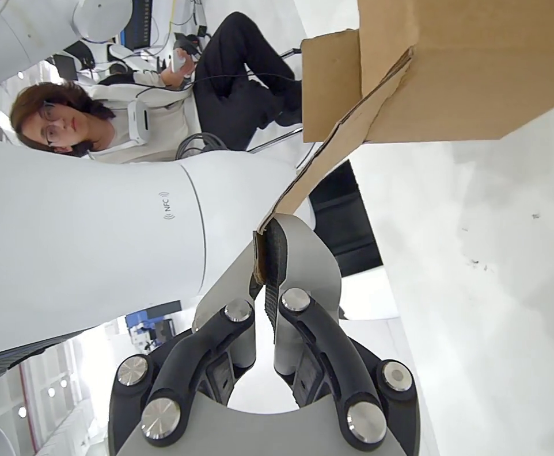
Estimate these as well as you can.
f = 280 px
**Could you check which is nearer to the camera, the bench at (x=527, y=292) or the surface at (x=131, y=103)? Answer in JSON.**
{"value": "bench at (x=527, y=292)"}

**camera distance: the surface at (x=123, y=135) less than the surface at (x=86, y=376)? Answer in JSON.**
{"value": true}

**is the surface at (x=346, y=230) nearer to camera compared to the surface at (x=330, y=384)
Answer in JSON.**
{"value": false}

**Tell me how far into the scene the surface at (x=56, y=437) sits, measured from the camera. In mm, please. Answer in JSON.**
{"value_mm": 3435}

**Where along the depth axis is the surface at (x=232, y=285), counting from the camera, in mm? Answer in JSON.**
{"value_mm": 98}

